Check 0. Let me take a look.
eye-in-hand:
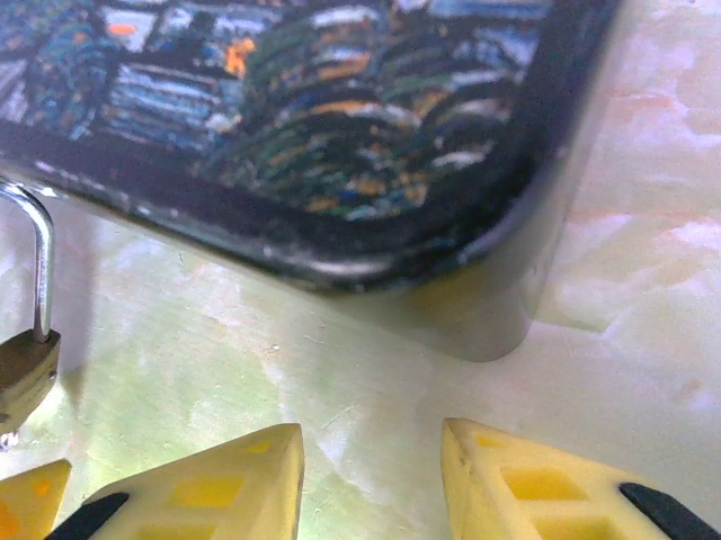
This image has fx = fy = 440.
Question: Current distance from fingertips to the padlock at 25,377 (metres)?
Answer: The Euclidean distance from the gripper fingertips to the padlock at 25,377 is 0.109 m.

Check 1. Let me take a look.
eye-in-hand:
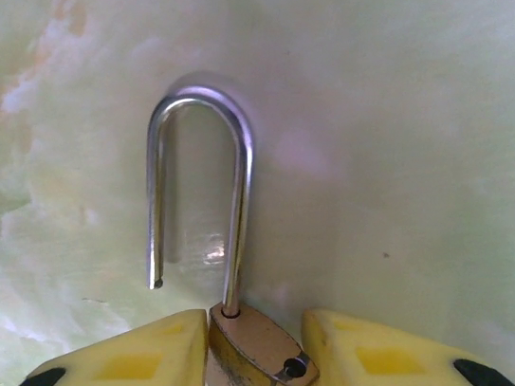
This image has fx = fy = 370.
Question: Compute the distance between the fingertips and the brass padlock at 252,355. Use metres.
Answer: Distance from the fingertips to the brass padlock at 252,355: 0.011 m.

